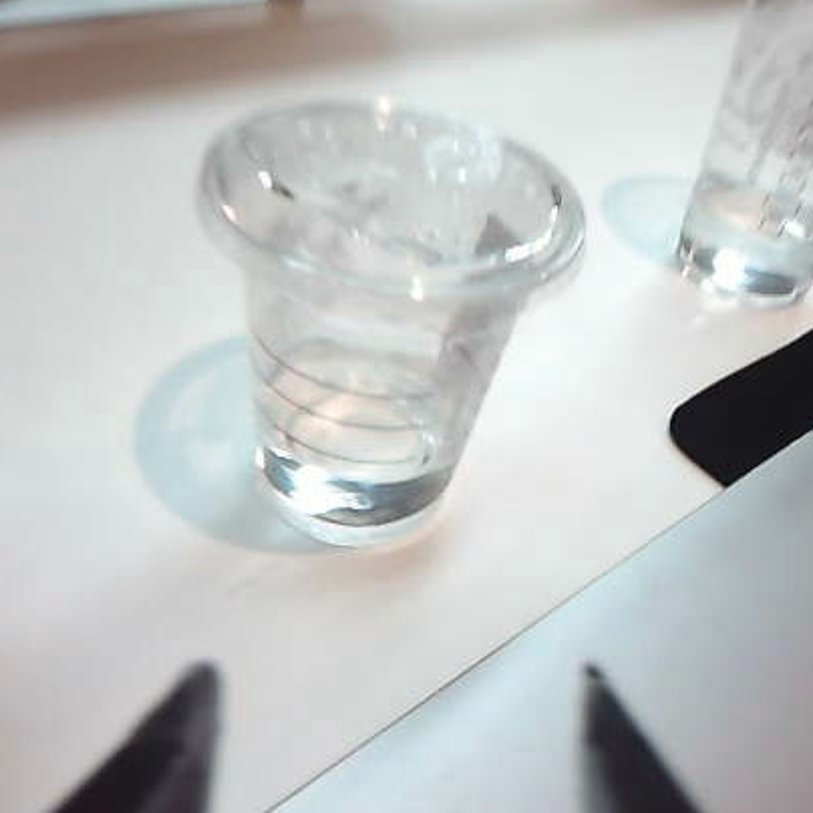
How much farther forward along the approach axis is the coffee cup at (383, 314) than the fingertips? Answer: 11.9 centimetres.
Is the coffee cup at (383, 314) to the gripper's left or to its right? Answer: Left.
